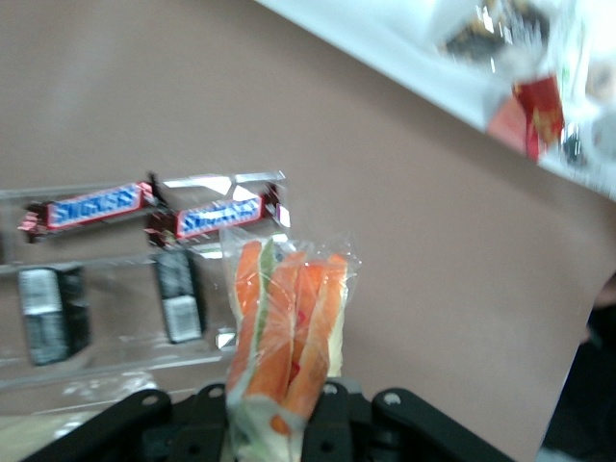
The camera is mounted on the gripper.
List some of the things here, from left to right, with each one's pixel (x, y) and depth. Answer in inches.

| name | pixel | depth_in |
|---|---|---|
| snickers bar | [41, 219] | 14.3 |
| clear plastic tray | [130, 343] | 16.0 |
| snickers bar | [169, 227] | 15.0 |
| clear plastic snack bag | [508, 38] | 18.4 |
| red snack packet | [541, 103] | 18.2 |

